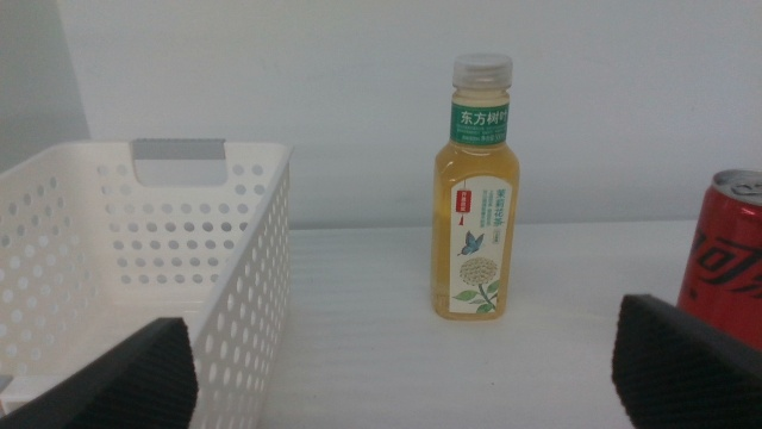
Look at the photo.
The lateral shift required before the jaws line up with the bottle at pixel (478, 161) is 63 millimeters right.
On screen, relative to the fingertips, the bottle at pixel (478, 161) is higher.
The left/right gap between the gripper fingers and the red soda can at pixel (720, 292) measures 193 millimeters right.
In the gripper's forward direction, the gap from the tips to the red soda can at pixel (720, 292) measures 172 millimeters.
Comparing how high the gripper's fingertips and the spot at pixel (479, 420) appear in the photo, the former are higher.
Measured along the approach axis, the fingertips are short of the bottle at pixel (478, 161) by 257 millimeters.
